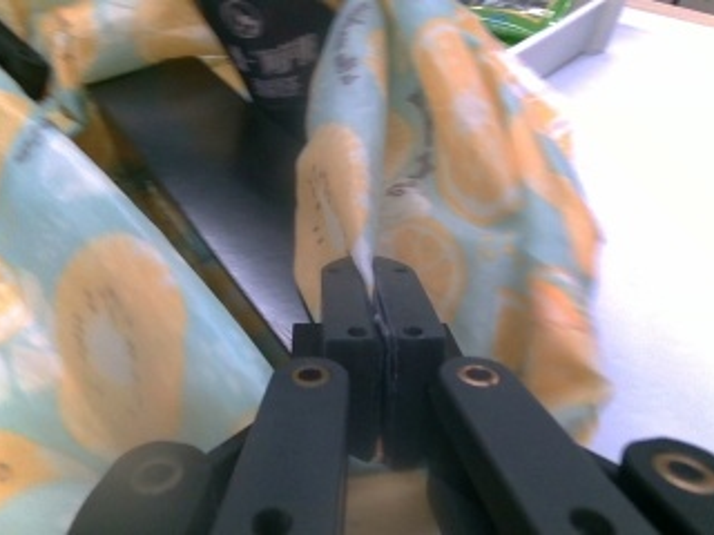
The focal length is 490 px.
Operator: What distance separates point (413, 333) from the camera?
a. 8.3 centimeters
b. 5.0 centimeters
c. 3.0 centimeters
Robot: a
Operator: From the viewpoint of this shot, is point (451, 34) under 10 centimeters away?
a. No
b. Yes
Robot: a
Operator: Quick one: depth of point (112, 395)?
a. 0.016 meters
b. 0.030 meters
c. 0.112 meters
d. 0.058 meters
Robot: c
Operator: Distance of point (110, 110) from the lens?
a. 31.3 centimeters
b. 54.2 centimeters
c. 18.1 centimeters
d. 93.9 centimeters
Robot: c
